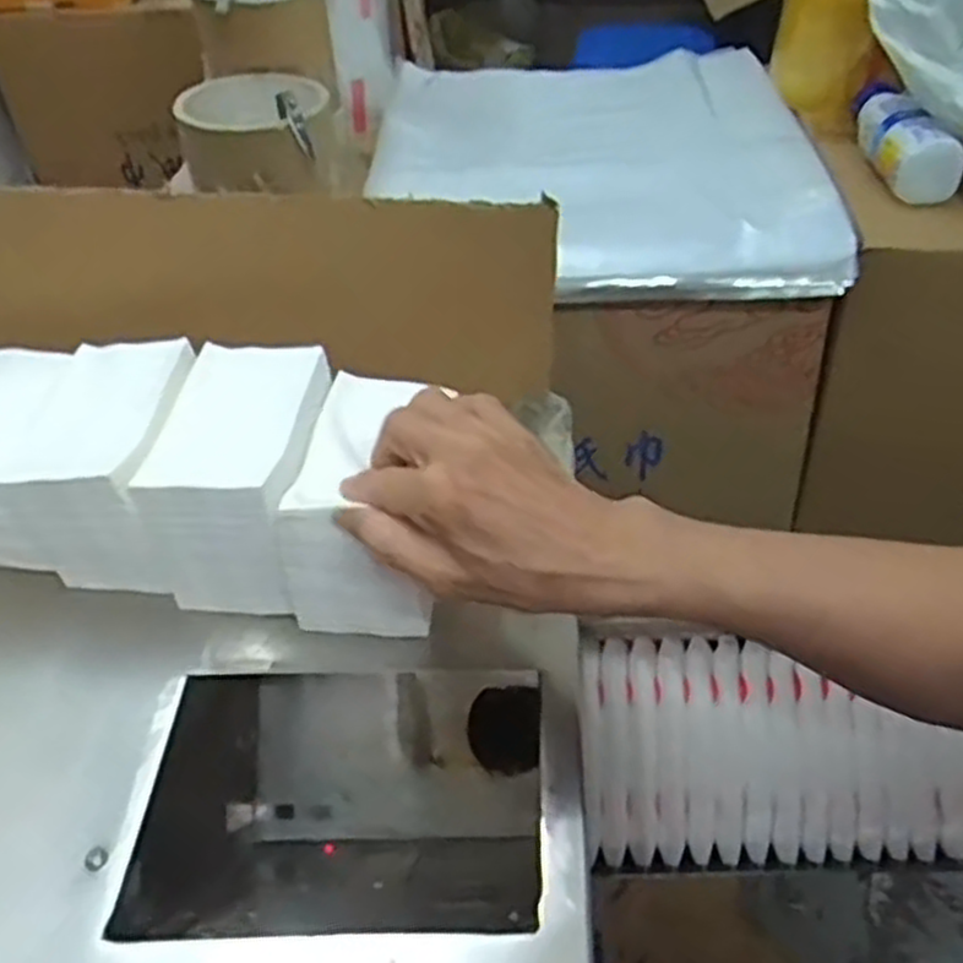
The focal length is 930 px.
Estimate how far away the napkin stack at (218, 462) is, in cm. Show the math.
Edge pixels: (245, 346), (199, 611)
Real span ≈ 13.9 cm
Span in the image = sqrt((245 - 199)^2 + (611 - 346)^2) = 269 px
Depth = focal length * real span / span in the image = 930 * 13.9 / 269 = 48.1 cm
